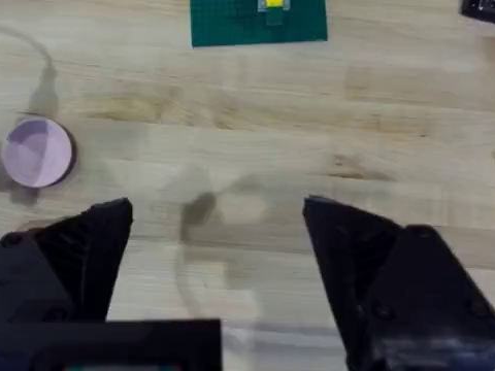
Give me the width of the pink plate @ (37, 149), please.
~3.2 in
